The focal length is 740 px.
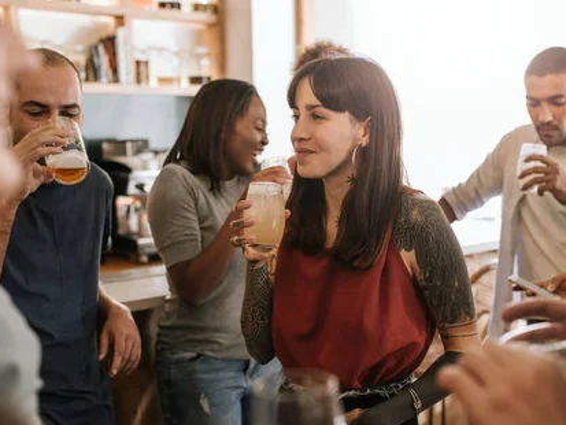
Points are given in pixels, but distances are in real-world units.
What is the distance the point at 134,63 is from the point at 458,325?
3.63 metres

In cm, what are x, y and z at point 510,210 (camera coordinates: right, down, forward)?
(97, -1, 311)

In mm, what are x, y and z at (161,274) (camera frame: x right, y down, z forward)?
(-622, 319, 3788)

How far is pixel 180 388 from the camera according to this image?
95.5 inches

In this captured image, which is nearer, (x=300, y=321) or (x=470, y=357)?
(x=470, y=357)

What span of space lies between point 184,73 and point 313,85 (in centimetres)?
342

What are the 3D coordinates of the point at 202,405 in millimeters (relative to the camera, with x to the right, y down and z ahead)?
(-261, 622, 2386)

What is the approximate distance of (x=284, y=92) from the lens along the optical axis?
5089 millimetres

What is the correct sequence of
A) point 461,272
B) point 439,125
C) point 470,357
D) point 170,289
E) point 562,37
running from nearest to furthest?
point 470,357 < point 461,272 < point 170,289 < point 562,37 < point 439,125

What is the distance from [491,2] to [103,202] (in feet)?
11.4

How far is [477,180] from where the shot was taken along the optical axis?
331 cm

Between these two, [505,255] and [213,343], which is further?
[505,255]

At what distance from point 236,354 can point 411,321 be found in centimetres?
81

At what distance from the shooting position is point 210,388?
7.89 ft

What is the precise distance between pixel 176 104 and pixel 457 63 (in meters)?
1.98

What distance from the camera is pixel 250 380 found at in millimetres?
2526

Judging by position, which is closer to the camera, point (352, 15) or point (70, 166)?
point (70, 166)

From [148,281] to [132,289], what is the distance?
0.84 ft

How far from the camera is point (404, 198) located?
1.94 metres

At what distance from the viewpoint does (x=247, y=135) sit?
2.59m

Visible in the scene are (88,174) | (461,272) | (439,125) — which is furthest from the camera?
(439,125)

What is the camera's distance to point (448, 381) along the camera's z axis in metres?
0.88

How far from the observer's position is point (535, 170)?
2.62 m
